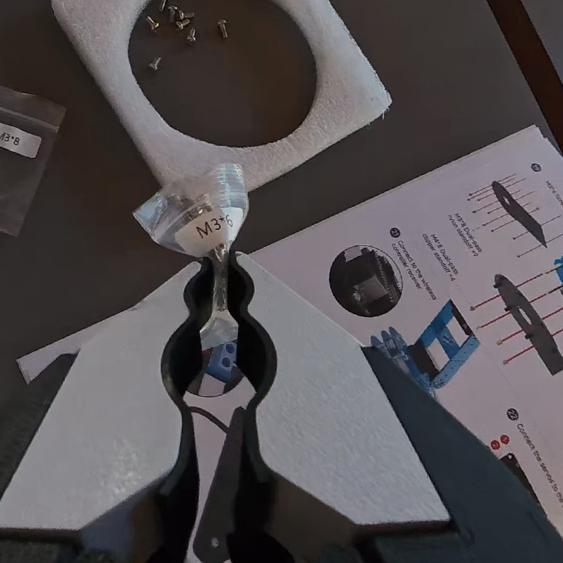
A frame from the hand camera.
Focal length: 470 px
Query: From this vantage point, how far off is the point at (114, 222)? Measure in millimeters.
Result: 204mm
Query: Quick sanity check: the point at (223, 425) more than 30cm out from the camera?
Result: no
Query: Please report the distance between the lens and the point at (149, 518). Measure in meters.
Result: 0.066m
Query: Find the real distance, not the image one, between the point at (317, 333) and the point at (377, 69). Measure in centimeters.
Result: 19.9cm
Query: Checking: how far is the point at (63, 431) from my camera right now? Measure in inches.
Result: 2.9in
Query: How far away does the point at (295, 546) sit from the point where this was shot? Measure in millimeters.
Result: 71mm
